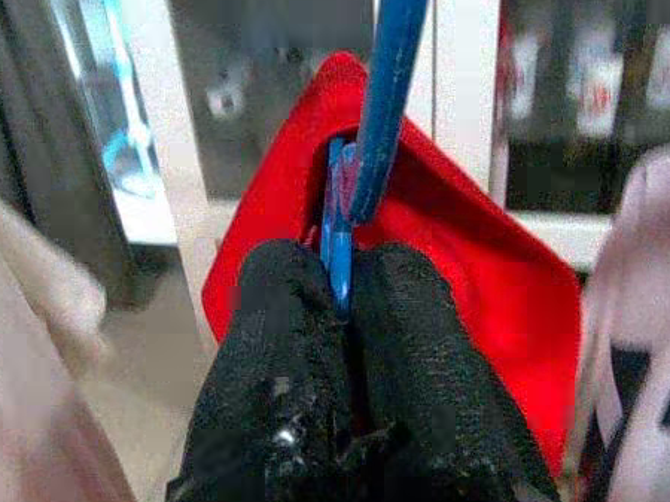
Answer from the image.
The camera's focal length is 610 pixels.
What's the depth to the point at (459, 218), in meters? 0.133 m
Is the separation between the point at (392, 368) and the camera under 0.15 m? yes
